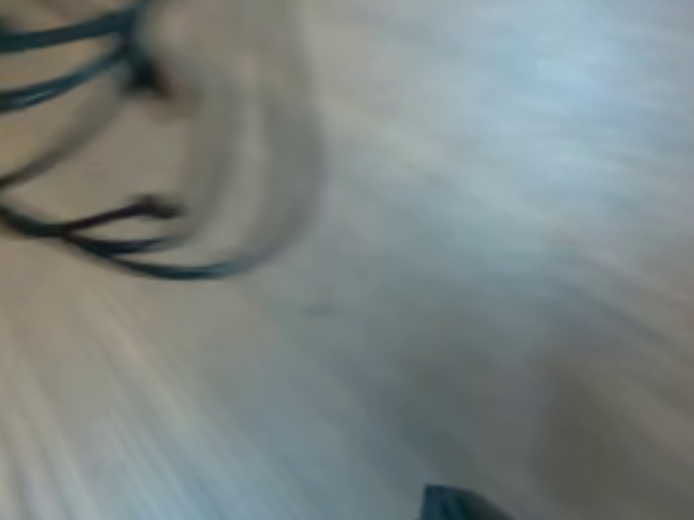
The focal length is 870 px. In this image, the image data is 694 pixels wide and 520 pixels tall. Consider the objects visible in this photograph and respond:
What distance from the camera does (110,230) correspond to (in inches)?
18.18

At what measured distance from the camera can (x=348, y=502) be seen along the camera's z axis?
1.077ft

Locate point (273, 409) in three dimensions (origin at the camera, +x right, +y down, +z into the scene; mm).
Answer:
(-31, 61, 361)

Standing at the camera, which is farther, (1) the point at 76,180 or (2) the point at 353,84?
(1) the point at 76,180

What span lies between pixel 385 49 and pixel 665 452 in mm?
192

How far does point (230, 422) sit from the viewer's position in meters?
0.373

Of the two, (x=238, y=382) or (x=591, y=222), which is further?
(x=238, y=382)

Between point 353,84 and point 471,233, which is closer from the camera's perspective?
point 471,233

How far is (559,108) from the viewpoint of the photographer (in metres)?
0.319

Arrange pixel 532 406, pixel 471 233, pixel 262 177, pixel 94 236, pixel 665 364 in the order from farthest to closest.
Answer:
pixel 94 236 > pixel 262 177 > pixel 471 233 > pixel 532 406 > pixel 665 364

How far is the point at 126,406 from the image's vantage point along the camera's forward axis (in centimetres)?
41.8

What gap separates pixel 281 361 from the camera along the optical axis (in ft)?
1.197

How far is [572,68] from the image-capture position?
31.9 cm

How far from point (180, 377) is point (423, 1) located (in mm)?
198

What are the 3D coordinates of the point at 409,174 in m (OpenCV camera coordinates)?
(0.023, -0.034, 0.349)

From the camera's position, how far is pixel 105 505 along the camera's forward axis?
0.407 meters

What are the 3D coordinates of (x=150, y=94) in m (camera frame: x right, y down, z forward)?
(-0.110, -0.093, 0.471)

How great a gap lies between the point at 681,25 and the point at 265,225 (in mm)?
181

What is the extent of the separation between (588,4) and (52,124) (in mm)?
344

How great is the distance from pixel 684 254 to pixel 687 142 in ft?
0.119

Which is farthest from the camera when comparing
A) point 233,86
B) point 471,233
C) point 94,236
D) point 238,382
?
point 94,236

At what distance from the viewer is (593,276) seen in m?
0.296
